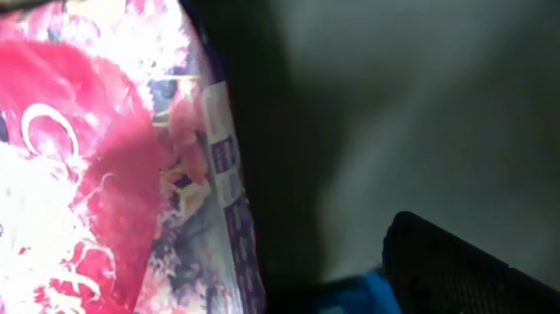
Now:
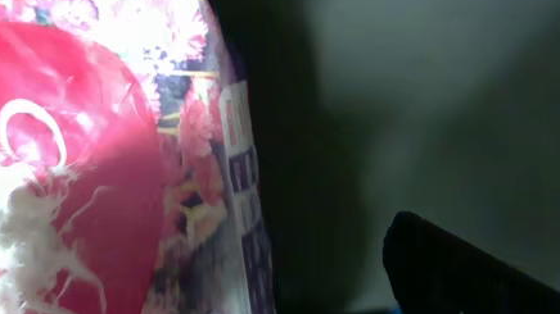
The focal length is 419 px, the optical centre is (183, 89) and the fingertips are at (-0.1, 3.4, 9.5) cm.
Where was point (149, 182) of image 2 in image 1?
[147, 167]
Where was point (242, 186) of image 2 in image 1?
[223, 167]
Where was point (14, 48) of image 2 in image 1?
[32, 62]
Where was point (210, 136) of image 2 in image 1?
[195, 128]
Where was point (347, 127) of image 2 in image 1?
[318, 116]
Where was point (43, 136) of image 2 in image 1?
[58, 134]
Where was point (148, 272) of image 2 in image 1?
[149, 241]
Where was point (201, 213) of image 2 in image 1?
[190, 191]
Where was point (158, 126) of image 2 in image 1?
[153, 121]
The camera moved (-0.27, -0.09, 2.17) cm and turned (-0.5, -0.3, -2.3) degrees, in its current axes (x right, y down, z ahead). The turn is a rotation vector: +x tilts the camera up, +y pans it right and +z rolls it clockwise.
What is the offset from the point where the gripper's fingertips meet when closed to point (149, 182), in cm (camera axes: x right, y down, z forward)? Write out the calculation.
Same point in image 1: (147, 167)
Lens distortion: small
Corrected for the turn = (147, 167) rotated by (0.5, 0.3, 2.3) degrees = (146, 162)
Parallax in y = 162 - 182 = -20 px
Pixels from centre = 162 - 89 = 73 px
Depth = (focal length · move down - pixels from centre · move ahead) / parallax = (419 · (-0.09) - 73 · 2.17) / (-20) = (-37.71 - 158.41) / (-20) = -196.12 / (-20) = 9.8 cm
Right of the camera = (x - centre x) · depth / focal length = (149 - 183) · 9.8 / 419 = -0.8 cm
Down from the camera = (y - centre y) · depth / focal length = (182 - 89) · 9.8 / 419 = 2.2 cm
From the fingertips = (right, down, depth) - fingertips = (-0.8, 2.2, 9.8) - (-0.1, 3.4, 9.5) = (-0.7, -1.2, 0.3) cm
Between the fingers? maybe
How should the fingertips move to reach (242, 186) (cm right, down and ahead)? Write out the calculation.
Same point in image 1: (223, 167)
Lens distortion: small
Corrected for the turn = (223, 167) rotated by (0.5, 0.3, 2.3) degrees = (222, 165)
Parallax in y = 165 - 186 = -21 px
Pixels from centre = 165 - 89 = 76 px
Depth = (focal length · move down - pixels from centre · move ahead) / parallax = (419 · (-0.09) - 76 · 2.17) / (-21) = (-37.71 - 164.92) / (-21) = -202.63 / (-21) = 9.6 cm
Right of the camera = (x - centre x) · depth / focal length = (242 - 183) · 9.6 / 419 = 1.4 cm
Down from the camera = (y - centre y) · depth / focal length = (186 - 89) · 9.6 / 419 = 2.2 cm
From the fingertips = (right, down, depth) - fingertips = (1.4, 2.2, 9.6) - (-0.1, 3.4, 9.5) = (1.5, -1.2, 0.1) cm
Between the fingers? maybe
